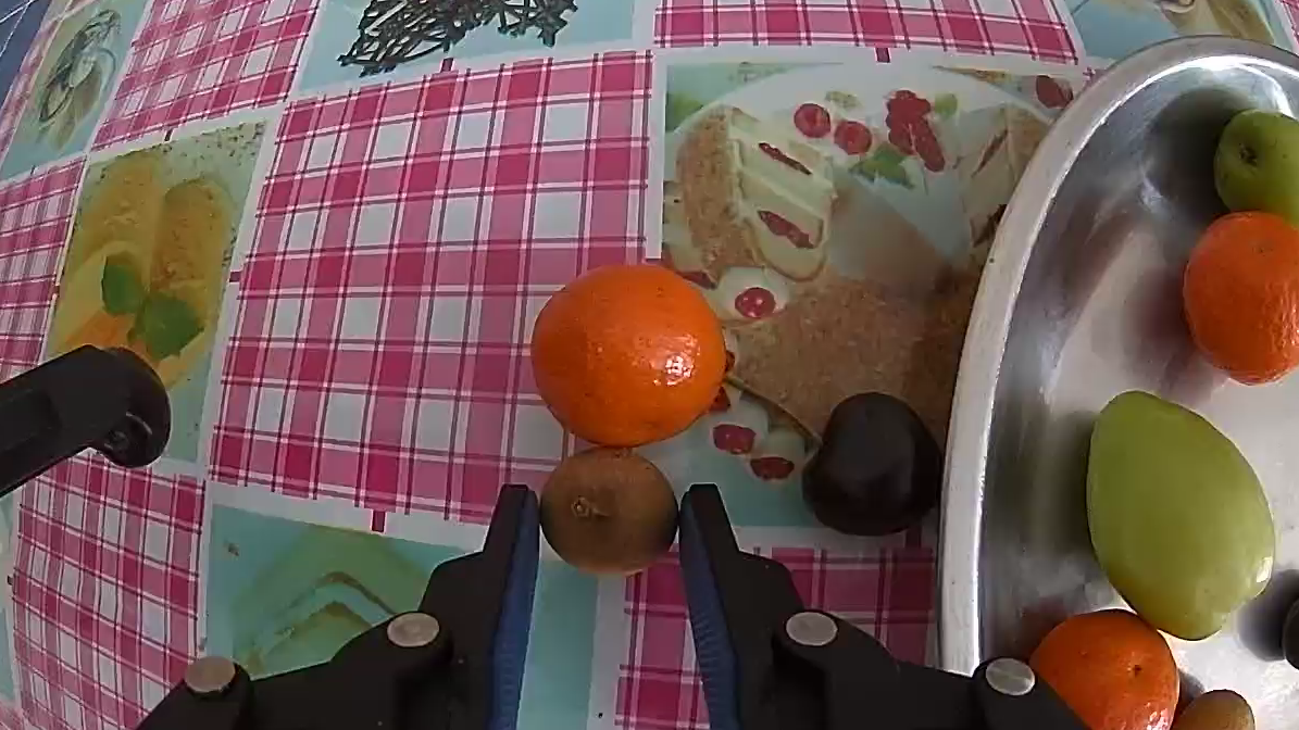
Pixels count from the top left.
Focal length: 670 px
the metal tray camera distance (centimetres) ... 12
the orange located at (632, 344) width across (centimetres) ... 4
